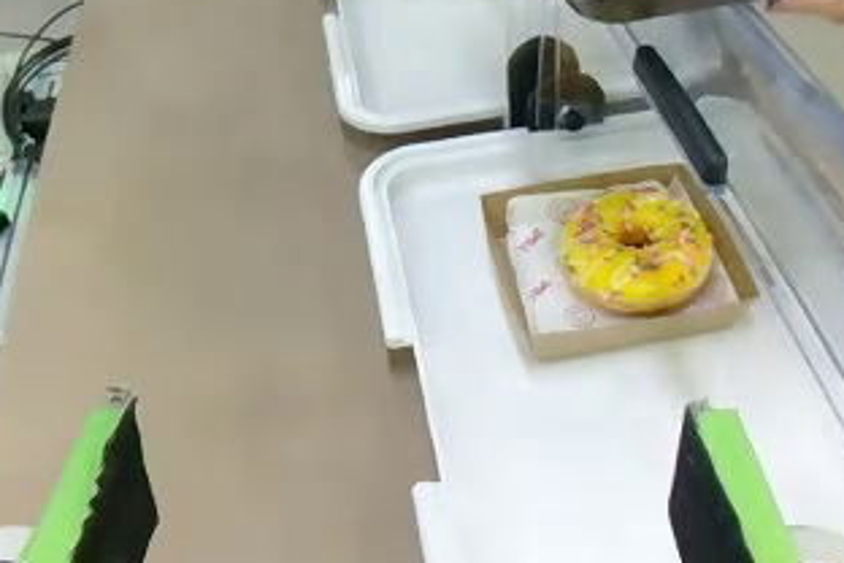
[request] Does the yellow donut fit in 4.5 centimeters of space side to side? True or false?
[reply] false
